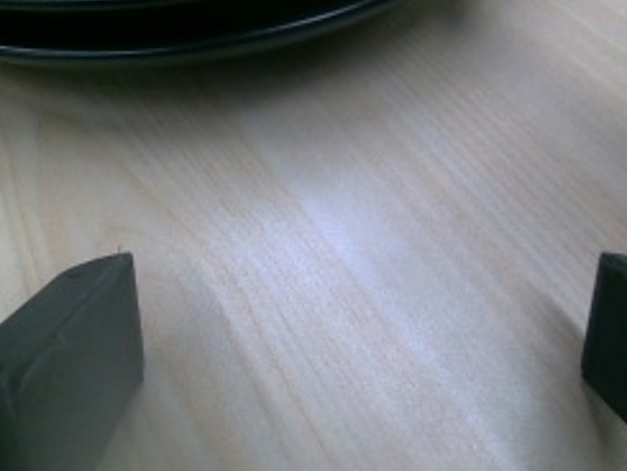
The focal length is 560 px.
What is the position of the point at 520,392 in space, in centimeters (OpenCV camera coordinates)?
(3.6, 2.8, 9.7)

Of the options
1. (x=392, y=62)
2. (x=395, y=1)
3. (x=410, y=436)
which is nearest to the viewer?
(x=410, y=436)

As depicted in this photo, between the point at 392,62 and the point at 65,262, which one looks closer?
the point at 65,262

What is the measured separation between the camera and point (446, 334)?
10.3 centimetres

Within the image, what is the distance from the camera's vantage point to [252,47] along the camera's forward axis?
0.365 feet

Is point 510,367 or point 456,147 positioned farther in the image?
point 456,147

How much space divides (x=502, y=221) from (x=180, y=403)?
0.07 metres

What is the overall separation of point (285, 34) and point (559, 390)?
3.31 inches

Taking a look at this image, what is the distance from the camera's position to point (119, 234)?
11.7 cm

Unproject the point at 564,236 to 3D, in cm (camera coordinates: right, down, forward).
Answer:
(5.1, 0.0, 11.3)

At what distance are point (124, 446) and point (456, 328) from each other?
63mm

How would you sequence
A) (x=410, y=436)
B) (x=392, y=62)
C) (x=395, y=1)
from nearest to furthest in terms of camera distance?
(x=410, y=436), (x=395, y=1), (x=392, y=62)

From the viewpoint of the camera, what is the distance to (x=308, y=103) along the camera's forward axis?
0.13 m

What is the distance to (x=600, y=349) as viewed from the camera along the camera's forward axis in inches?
3.60

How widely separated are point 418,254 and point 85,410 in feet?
0.22

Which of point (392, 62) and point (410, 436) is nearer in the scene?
point (410, 436)

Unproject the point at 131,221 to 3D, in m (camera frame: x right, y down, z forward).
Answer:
(-0.038, -0.003, 0.118)

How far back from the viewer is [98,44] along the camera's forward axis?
10.7 centimetres

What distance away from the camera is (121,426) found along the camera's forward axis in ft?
0.32

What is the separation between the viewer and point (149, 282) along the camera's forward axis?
0.11 m

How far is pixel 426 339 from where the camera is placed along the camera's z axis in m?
0.10

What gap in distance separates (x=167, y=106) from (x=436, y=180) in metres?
0.07

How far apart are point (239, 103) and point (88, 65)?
0.119 ft
